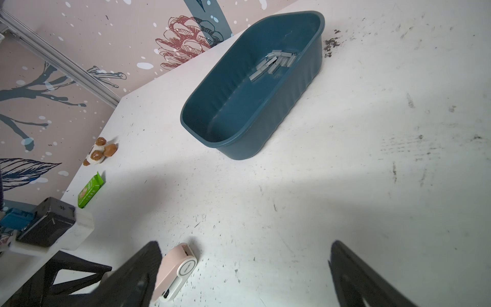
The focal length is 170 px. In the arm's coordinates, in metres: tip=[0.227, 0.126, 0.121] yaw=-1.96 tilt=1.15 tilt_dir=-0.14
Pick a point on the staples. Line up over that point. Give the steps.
Staples: at (272, 68)
Spot straight below the gripper: (296, 263)
Gap right in the image ≈ 0.012 m (as if seen from straight overhead; perspective puts the point's pixel left of the landing spot)
Gap up in the image ≈ 0.301 m
Image right, in the arm's axes = (cos(yaw), sin(yaw)) = (cos(-1.96), sin(-1.96)) = (-0.379, -0.925)
Image up, in the arm's axes = (-sin(yaw), cos(yaw)) = (0.925, -0.379)
Move = gap right × image right + gap up × image up = 0.012 × (-0.379, -0.925) + 0.301 × (0.925, -0.379) = (0.274, -0.125) m
New position = tip + move = (0.227, 0.126) + (0.274, -0.125) = (0.501, 0.001) m
Length of the move = √(0.274² + (-0.125)²) = 0.301 m
Already lined up (within 0.02 m)? 0.301 ≥ 0.02, so no
